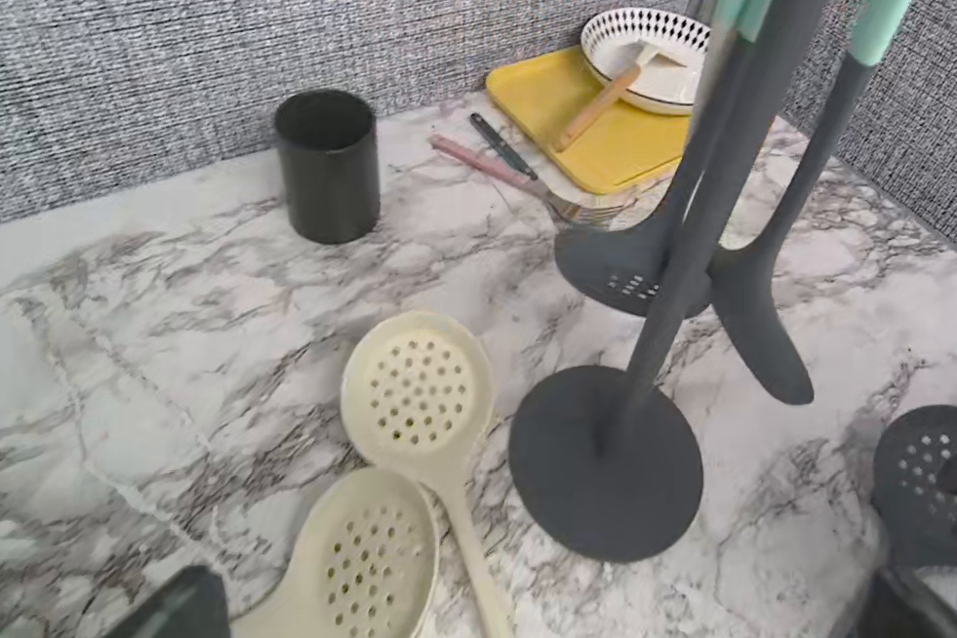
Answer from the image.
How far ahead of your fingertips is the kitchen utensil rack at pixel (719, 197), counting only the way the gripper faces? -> 0.21m
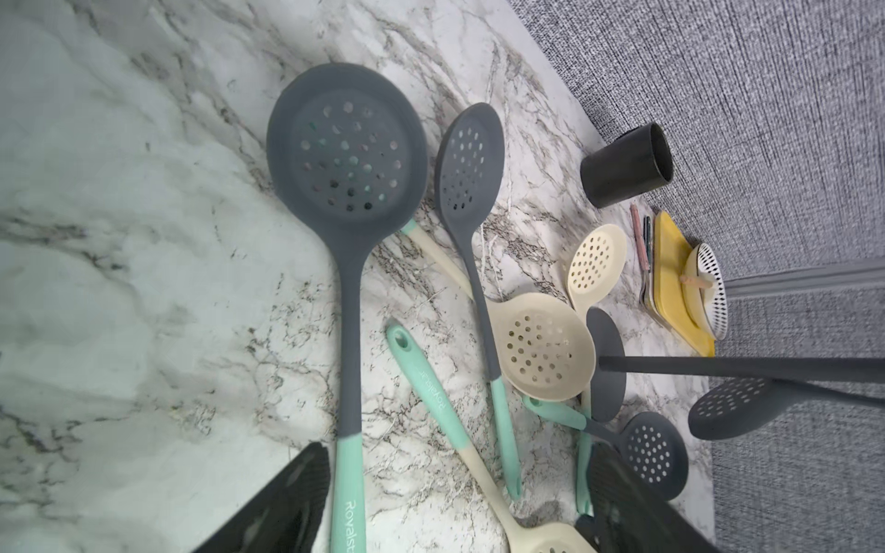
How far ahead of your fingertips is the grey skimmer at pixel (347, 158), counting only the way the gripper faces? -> 0.16m
